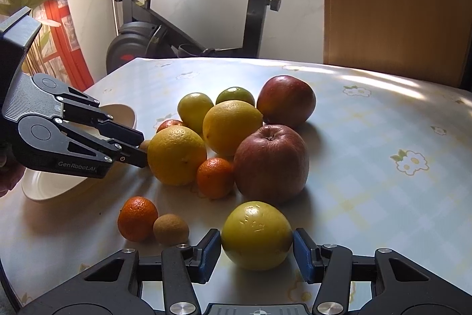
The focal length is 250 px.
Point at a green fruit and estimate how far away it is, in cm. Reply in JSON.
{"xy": [234, 93], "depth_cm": 27.8}
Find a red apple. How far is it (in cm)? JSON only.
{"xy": [271, 161], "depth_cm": 18.1}
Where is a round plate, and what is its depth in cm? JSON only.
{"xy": [45, 181], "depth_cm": 25.3}
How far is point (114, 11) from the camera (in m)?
1.021
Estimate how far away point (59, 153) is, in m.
0.134
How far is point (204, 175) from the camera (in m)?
0.206
